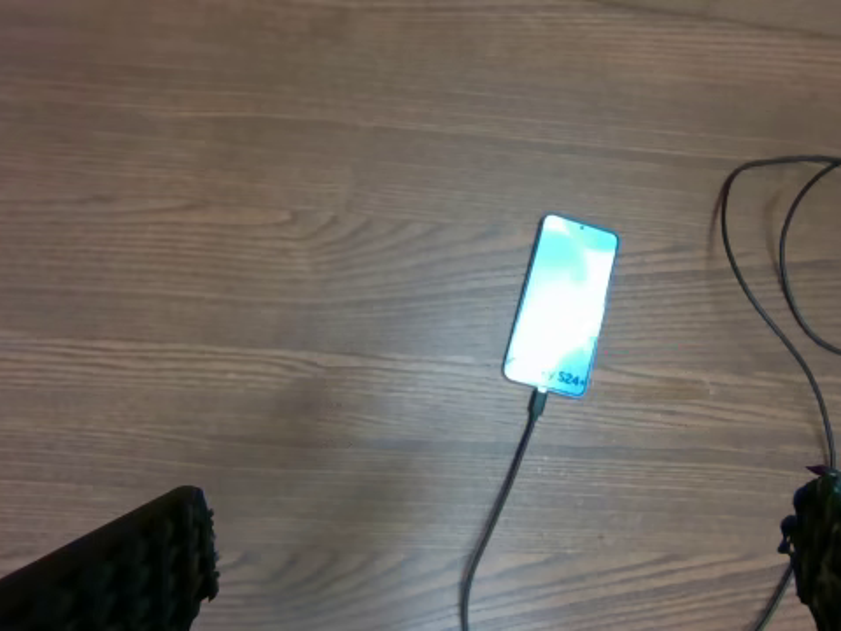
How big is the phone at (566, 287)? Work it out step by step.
True size ≈ 15.6 cm
Edge pixels: (542, 387), (583, 224)
Size in pixels = √((583 - 542)² + (387 - 224)²) = 168 px
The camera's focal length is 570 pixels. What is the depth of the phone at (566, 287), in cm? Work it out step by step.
Distance from the camera = focal length × true size / size in pixels = 570 × 15.6 / 168 = 52.9 cm
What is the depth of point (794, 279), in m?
0.56
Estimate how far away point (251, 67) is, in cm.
51.8
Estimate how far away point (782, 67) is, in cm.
60.6
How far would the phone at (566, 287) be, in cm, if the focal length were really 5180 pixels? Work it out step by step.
Distance from the camera = focal length × true size / size in pixels = 5180 × 15.6 / 168 = 481.0 cm
